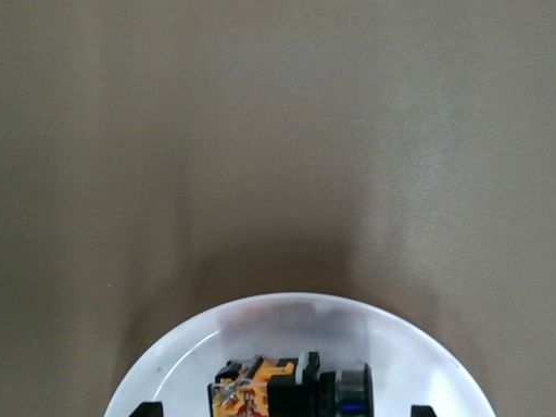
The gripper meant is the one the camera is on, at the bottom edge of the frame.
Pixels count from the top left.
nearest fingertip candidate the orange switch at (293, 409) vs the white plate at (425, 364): the orange switch
